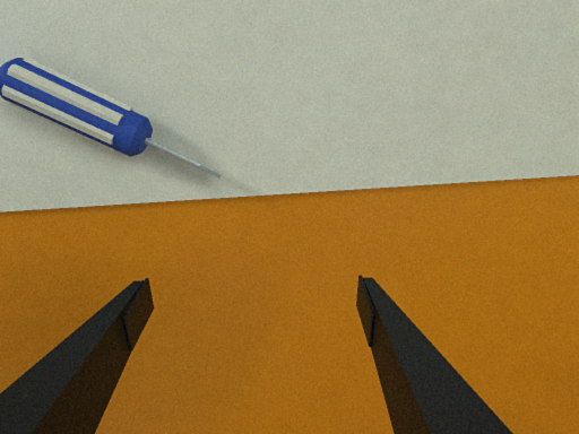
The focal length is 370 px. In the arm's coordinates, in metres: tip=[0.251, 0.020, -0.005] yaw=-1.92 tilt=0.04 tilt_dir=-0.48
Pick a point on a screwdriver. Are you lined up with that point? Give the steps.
Screwdriver: at (80, 110)
Spot straight below the gripper: (263, 218)
Offset right in the image ≈ -0.069 m
Offset up in the image ≈ 0.056 m
Image right, in the arm's axes = (cos(yaw), sin(yaw)) = (cos(-1.92), sin(-1.92)) = (-0.342, -0.940)
Image up, in the arm's axes = (-sin(yaw), cos(yaw)) = (0.940, -0.342)
Move = offset right * image right + offset up * image up = -0.069 * (-0.342, -0.940) + 0.056 * (0.940, -0.342) = (0.076, 0.046) m
Goal = tip + move = (0.251, 0.020) + (0.076, 0.046) = (0.327, 0.066) m
Distance to move = sqrt(0.076^2 + 0.046^2) = 0.089 m
Lined up (within 0.02 m)? 0.089 >= 0.02, so no
